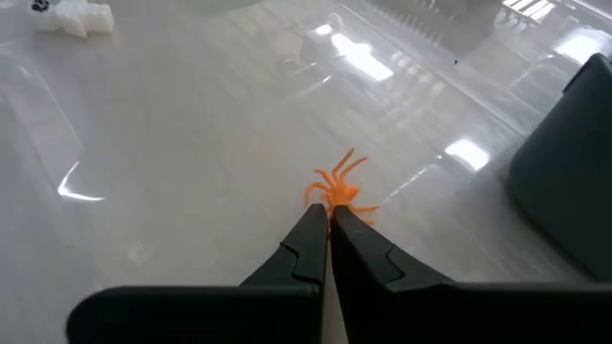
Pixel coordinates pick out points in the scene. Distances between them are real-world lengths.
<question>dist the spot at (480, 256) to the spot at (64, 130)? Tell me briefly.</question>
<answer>6.8 inches</answer>
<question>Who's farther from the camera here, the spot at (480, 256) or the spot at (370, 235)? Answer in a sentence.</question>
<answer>The spot at (480, 256) is further away.</answer>
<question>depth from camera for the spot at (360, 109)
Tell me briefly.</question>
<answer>Close to 6.1 inches.</answer>
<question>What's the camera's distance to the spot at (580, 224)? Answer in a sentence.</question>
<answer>Its depth is about 4.3 inches.</answer>
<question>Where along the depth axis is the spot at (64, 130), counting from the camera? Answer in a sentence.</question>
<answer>Its depth is about 4.9 inches.</answer>
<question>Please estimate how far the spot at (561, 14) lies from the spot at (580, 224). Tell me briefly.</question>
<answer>About 9.1 inches, straight-line.</answer>
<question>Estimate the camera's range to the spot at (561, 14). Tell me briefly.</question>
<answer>Close to 9.9 inches.</answer>
